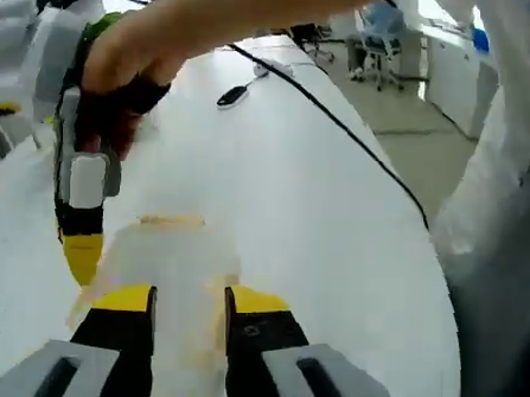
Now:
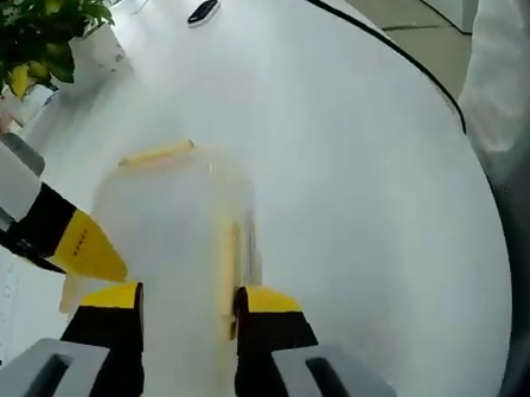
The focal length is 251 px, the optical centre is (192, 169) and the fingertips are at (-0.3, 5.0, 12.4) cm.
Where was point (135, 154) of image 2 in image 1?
[154, 216]
